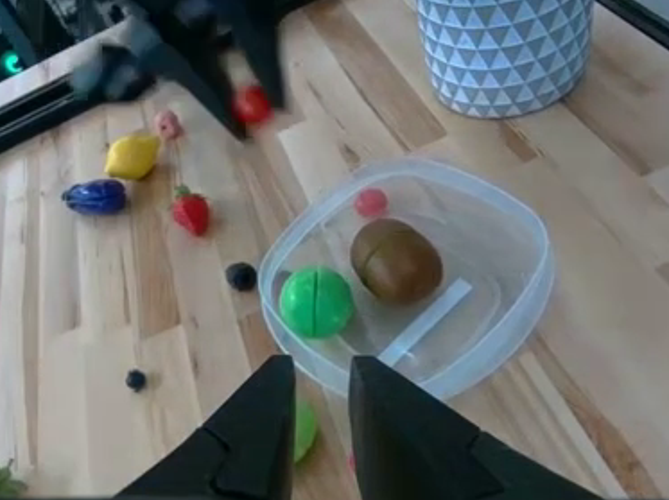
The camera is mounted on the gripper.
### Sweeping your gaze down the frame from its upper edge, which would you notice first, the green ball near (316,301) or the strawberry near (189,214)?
the strawberry

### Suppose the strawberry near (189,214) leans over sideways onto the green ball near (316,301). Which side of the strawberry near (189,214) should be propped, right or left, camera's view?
right

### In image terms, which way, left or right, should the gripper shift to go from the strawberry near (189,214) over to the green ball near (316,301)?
right

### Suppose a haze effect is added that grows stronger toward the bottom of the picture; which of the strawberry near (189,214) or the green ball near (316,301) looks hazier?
the green ball

